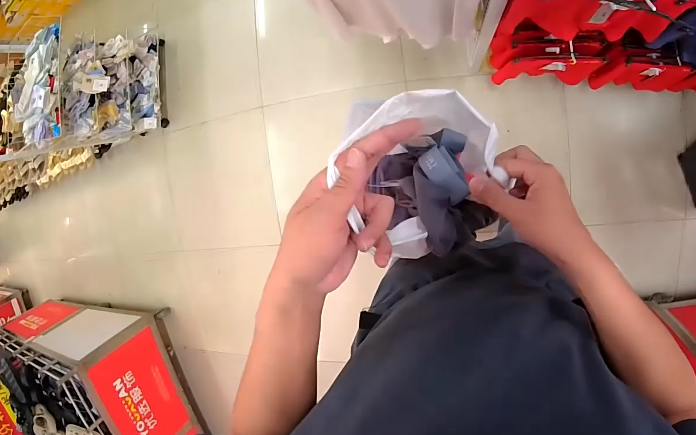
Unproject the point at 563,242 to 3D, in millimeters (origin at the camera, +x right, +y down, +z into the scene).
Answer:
(189, 20, 276)

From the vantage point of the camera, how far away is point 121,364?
145.1 centimetres

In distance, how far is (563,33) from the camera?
563mm

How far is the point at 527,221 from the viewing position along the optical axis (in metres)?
0.294

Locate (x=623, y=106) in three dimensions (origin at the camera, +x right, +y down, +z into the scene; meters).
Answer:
(1.019, -0.440, 1.019)

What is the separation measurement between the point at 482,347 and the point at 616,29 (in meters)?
0.680

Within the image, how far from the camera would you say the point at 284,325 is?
29.6cm

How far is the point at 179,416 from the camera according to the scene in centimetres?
163.9

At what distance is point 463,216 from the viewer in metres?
0.397

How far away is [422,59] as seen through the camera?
119.6cm

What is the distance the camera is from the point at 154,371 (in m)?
1.575

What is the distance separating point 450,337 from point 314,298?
12.0 centimetres

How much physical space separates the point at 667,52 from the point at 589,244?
0.900 m

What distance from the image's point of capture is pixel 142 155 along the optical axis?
67.84 inches

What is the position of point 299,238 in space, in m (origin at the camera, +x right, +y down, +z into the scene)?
(-0.036, 0.015, 0.268)

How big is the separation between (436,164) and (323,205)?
0.177m
